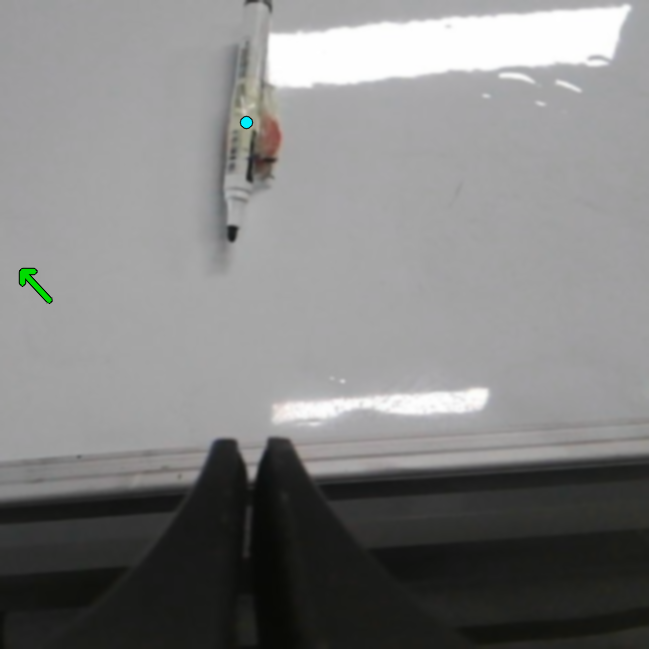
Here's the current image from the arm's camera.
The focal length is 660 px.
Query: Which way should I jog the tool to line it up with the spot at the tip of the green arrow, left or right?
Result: Left.
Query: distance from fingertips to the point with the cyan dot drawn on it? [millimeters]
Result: 258 millimetres.
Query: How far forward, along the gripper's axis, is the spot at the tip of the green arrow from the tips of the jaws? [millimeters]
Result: 227 millimetres.
